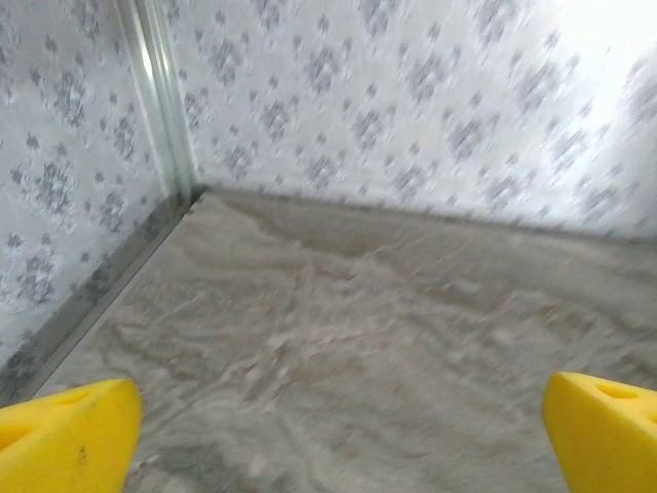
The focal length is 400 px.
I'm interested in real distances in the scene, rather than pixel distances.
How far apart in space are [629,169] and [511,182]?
0.127m

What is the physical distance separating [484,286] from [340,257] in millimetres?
157

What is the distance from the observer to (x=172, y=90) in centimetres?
49.8

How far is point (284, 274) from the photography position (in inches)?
16.94

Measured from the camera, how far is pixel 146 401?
313 millimetres

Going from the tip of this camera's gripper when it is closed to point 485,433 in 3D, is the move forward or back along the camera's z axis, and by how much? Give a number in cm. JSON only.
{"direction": "forward", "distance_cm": 20.5}

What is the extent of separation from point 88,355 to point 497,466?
33.7 cm

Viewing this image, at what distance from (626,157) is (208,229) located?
1.609 feet

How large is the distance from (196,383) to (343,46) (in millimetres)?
369

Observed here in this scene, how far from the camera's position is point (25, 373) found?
36.6 centimetres

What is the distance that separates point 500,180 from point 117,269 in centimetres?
47.9

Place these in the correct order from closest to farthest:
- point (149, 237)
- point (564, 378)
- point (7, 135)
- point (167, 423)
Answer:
1. point (564, 378)
2. point (167, 423)
3. point (7, 135)
4. point (149, 237)

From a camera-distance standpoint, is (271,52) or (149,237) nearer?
(271,52)

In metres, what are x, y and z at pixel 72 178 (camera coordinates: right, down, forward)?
(-0.258, -0.068, 0.394)

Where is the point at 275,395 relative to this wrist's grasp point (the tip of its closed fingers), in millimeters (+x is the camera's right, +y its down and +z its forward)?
(-47, 83, 226)

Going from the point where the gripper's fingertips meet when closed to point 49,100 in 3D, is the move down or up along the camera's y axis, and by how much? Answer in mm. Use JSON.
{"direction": "up", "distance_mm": 167}

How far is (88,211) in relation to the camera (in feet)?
1.385

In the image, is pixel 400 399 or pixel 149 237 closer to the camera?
pixel 400 399

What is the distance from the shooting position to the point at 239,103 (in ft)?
1.642

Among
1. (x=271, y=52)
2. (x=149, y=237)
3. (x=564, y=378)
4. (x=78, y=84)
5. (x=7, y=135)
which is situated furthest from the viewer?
(x=149, y=237)

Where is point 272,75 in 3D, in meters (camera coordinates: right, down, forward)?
(-0.072, -0.202, 0.472)

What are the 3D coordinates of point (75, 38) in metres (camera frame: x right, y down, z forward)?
(-0.243, -0.196, 0.375)

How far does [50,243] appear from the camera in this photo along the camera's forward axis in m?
0.380

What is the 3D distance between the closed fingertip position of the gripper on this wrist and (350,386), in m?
0.247

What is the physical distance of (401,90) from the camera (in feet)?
1.491

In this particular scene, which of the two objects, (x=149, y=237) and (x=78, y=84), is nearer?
(x=78, y=84)

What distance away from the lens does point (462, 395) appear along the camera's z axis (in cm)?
32.2
